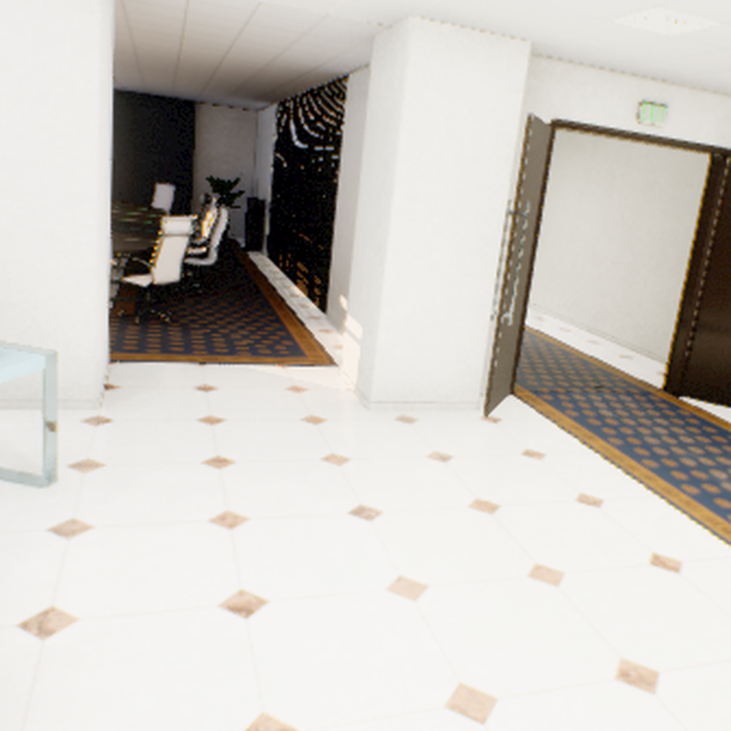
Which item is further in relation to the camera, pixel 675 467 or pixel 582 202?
pixel 582 202

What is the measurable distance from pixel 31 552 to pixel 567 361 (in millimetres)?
6222

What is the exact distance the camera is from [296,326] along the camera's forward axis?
840 centimetres

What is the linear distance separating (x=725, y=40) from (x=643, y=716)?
4.12m

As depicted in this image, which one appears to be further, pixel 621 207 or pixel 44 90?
pixel 621 207

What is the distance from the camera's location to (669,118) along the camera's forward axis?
6.14 meters

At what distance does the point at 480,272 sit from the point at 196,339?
3.20 m

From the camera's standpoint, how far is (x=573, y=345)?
29.6 ft

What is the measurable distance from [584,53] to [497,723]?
488 centimetres

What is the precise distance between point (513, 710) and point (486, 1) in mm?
3955

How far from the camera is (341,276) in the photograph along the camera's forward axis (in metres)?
8.35

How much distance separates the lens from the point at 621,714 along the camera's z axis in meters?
2.58

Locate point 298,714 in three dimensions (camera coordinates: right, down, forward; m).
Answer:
(-0.22, 1.22, 2.49)

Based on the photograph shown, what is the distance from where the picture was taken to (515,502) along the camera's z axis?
4.28 metres

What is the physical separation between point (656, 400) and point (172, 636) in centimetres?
548

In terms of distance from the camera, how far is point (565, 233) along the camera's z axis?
10830 millimetres

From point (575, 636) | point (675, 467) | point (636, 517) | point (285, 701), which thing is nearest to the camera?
point (285, 701)

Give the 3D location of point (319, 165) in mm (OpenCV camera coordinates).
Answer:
(-603, -2834, 9810)

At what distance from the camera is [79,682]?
2.58 m

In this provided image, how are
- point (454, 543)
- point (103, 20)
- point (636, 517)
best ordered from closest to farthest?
point (454, 543)
point (636, 517)
point (103, 20)

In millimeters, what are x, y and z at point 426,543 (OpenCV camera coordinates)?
(338, 939, 3704)

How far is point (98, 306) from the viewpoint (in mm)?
4992

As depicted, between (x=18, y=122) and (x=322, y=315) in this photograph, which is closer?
(x=18, y=122)
